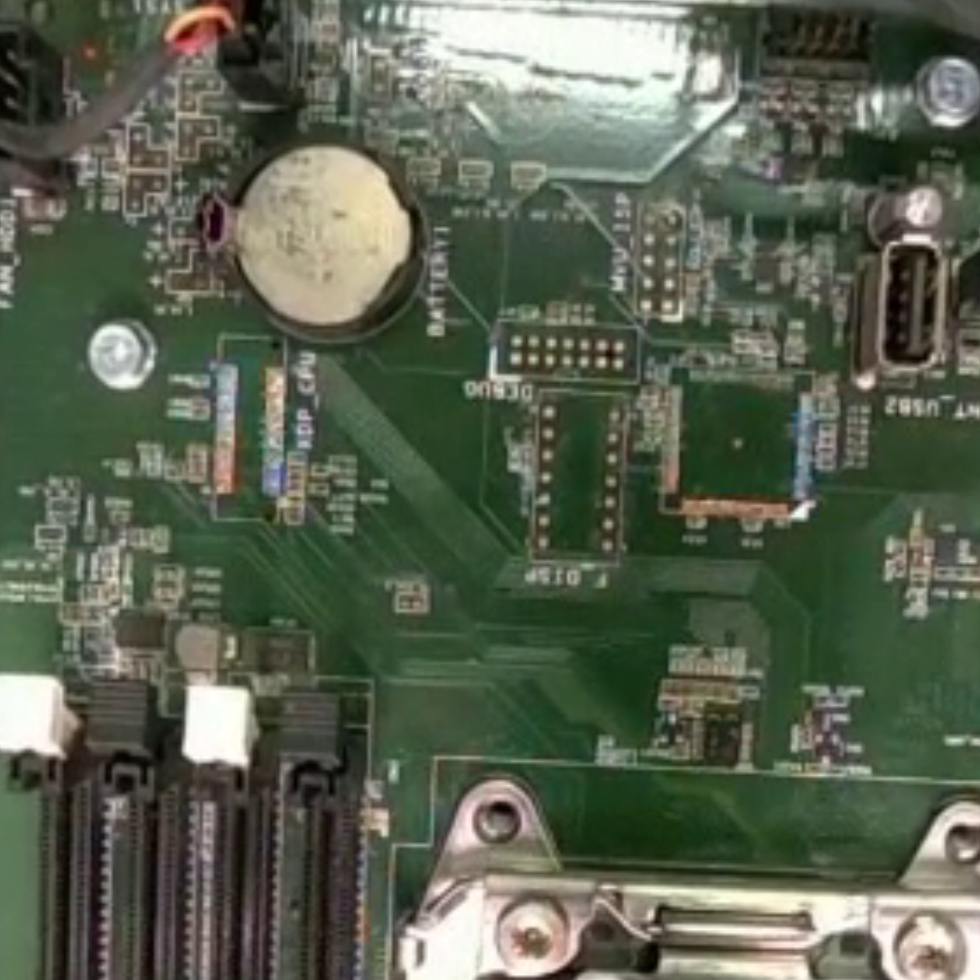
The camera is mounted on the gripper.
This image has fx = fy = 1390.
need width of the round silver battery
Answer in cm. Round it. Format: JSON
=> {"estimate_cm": 2}
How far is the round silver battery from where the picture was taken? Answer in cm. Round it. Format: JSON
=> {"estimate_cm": 15}
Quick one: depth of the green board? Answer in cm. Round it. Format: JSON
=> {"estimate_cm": 16}
